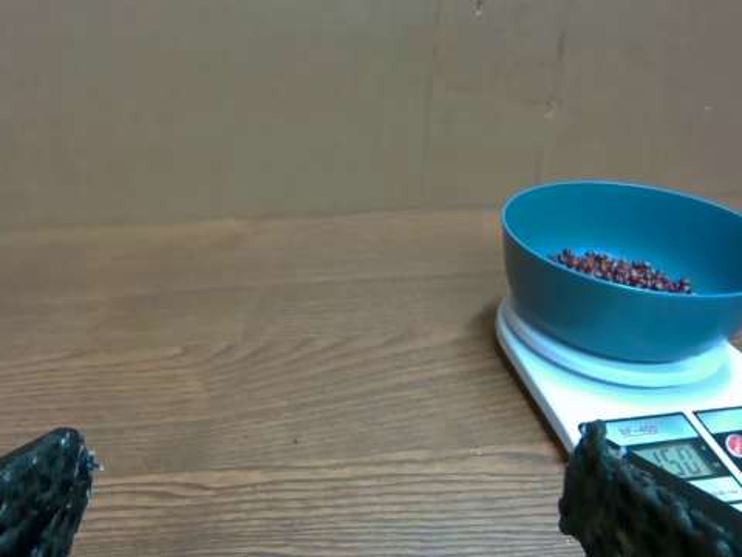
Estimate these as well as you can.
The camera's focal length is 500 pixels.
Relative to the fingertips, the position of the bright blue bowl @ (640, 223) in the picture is higher.
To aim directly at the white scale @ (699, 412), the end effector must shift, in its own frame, down.
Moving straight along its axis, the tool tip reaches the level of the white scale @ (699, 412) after 6.2 in.
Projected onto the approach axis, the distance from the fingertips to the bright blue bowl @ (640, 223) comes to 11.9 in.
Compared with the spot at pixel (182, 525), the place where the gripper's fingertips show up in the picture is higher.
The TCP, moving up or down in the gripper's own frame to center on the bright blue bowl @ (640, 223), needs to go 2.4 in down.
